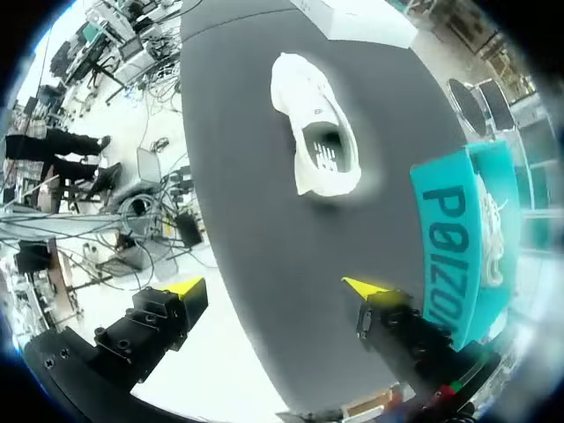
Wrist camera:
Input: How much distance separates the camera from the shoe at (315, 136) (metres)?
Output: Depth: 0.267 metres.
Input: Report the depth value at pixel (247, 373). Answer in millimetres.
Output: Roughly 1088 millimetres.
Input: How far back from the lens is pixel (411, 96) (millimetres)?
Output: Its depth is about 289 millimetres.
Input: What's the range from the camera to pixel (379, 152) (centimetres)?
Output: Maybe 29.6 centimetres.
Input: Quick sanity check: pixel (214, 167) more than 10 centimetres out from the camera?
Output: Yes
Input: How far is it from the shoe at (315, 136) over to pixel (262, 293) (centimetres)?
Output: 27.9 centimetres
